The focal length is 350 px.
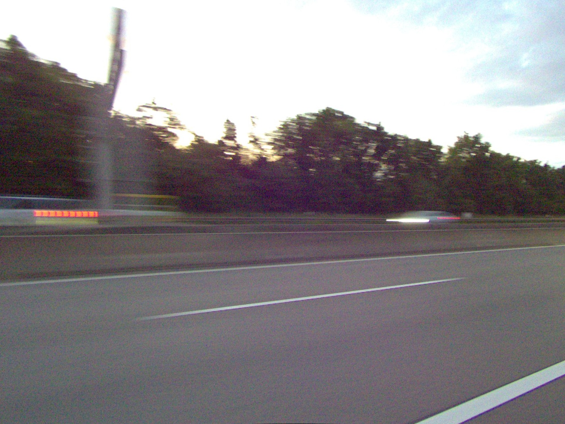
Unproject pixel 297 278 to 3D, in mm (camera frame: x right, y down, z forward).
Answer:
(335, 1445, 7778)

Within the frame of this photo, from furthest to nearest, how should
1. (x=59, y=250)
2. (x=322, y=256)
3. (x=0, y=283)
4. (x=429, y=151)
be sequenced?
(x=429, y=151) > (x=322, y=256) > (x=59, y=250) > (x=0, y=283)

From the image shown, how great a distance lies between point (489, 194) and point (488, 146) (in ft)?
30.3

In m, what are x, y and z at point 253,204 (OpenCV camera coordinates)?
(-3.21, -0.84, 39.03)

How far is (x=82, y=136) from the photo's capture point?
107 feet

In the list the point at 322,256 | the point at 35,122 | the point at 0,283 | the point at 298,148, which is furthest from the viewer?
the point at 298,148

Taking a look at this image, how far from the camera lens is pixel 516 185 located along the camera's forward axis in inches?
2585

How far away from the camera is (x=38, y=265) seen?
7.74m

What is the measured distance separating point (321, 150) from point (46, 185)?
32.4m

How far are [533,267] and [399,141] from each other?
45.9 meters

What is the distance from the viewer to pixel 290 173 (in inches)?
1575

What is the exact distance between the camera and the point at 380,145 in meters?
46.7

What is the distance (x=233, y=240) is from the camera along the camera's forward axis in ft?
32.4

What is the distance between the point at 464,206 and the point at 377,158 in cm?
2132

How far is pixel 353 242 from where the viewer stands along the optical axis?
1198 centimetres

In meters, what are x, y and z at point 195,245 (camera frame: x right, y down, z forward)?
(-2.31, 0.86, 9.38)

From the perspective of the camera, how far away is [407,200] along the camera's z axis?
5066cm

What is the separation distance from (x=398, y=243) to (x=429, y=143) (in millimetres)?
47817

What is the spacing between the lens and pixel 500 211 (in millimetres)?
65120

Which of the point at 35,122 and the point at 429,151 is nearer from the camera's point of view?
the point at 35,122

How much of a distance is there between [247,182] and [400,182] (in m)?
24.1
